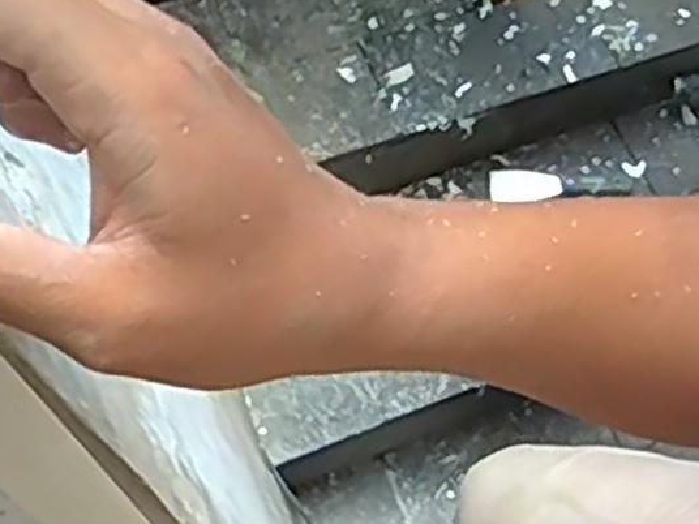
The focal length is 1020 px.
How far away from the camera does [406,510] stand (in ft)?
4.415

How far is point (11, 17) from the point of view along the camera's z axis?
0.224 m

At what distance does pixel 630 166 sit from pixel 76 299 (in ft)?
4.034

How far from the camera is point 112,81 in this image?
226mm

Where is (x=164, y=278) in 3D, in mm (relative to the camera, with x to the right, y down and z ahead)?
(-41, 4, 239)

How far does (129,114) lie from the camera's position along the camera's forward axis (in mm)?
228

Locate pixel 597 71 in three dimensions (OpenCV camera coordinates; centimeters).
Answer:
(32.1, -24.8, 128.4)

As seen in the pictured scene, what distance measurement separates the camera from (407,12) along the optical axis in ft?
4.392

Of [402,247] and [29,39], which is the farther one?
[402,247]

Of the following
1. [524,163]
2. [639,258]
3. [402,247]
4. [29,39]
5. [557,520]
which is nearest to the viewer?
[29,39]

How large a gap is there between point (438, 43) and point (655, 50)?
0.920 feet

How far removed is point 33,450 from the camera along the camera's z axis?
32.1cm

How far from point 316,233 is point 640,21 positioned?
1.168m

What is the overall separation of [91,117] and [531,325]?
137mm

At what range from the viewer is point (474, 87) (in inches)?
50.48

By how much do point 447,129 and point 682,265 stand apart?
3.137ft

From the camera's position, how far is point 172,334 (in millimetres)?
244

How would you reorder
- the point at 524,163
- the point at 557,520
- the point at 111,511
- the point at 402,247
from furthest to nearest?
the point at 524,163, the point at 557,520, the point at 111,511, the point at 402,247

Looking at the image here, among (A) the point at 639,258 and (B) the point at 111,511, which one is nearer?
(A) the point at 639,258

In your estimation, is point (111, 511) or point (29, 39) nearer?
point (29, 39)

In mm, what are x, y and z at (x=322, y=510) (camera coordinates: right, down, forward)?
(-31, 317, 1326)

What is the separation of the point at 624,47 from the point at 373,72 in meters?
0.328

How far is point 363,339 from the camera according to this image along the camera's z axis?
27.1cm
